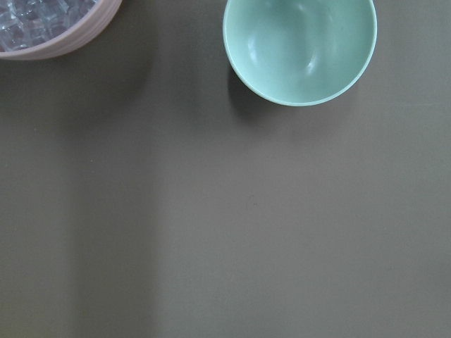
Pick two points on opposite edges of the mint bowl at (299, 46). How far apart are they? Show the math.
Real size ≈ 12.9 cm
Edges: (226, 53), (373, 53)
Size in the image = 373 − 226 = 147 px
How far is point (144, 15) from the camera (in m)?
0.338
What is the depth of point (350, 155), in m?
0.351
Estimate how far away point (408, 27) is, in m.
0.345
